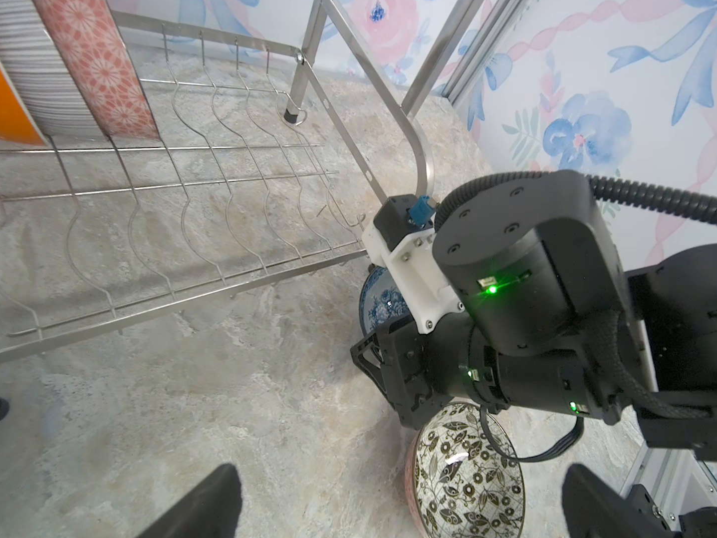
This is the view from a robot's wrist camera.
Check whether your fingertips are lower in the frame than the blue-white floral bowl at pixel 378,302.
yes
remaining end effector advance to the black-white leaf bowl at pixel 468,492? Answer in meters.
0.144 meters
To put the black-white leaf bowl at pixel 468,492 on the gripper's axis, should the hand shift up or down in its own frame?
down
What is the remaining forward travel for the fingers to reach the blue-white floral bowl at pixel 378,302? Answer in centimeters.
24.1 centimeters
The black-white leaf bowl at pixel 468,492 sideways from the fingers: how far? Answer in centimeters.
6.3 centimeters right
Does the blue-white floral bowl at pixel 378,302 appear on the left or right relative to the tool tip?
left
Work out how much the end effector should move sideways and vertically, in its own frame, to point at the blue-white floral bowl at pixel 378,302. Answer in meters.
0.024 meters left and 0.080 meters down
